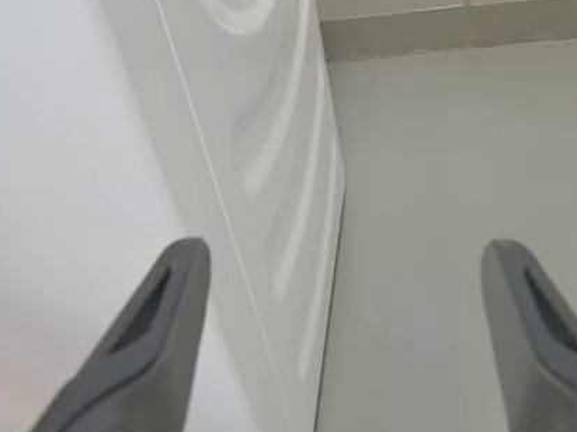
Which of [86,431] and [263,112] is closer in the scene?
[86,431]

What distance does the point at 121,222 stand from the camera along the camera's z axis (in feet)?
1.105

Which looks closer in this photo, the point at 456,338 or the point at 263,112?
the point at 263,112

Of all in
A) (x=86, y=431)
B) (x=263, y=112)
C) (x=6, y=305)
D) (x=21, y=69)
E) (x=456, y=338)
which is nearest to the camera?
(x=86, y=431)

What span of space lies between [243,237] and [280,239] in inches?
3.69

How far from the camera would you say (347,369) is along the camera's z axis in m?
0.664

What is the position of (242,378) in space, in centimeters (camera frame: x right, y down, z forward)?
(-2.7, 9.8, 41.3)

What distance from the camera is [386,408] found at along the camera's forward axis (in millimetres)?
623

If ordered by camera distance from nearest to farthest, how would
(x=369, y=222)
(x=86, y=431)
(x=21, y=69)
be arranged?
(x=86, y=431) < (x=21, y=69) < (x=369, y=222)

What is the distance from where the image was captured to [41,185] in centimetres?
32.9

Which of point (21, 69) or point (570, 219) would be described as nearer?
point (21, 69)

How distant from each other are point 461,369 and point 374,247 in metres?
0.201

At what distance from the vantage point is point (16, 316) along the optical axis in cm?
39.4

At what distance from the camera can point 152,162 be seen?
0.313 meters

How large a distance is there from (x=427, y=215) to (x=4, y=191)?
1.884 feet

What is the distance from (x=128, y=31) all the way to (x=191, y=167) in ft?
0.272

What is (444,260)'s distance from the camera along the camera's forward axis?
0.755 metres

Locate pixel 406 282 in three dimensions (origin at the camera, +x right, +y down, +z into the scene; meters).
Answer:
(0.128, 0.074, 0.742)

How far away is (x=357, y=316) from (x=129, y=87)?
0.473 m

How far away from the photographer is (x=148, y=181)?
0.319m

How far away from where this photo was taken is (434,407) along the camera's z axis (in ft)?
2.008

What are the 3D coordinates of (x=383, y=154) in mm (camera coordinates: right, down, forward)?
(132, -82, 938)

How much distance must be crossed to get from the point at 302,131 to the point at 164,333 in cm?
55.3
